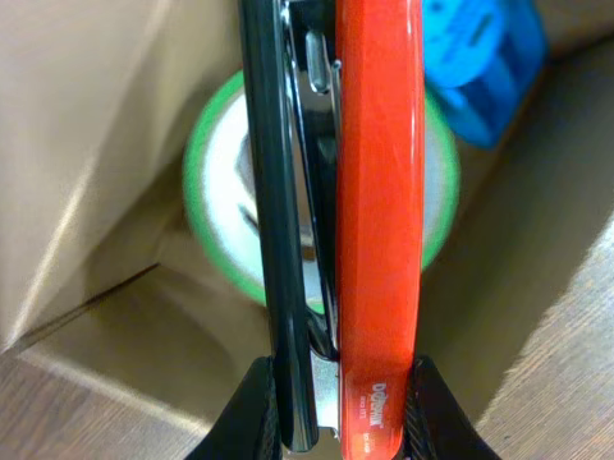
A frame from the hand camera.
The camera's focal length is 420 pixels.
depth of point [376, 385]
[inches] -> about 3.2 in
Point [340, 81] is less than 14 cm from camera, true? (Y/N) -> Y
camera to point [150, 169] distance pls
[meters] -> about 0.148 m
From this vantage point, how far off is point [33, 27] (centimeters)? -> about 10.8 cm
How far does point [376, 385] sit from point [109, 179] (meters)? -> about 0.094 m
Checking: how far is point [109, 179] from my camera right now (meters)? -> about 0.124 m
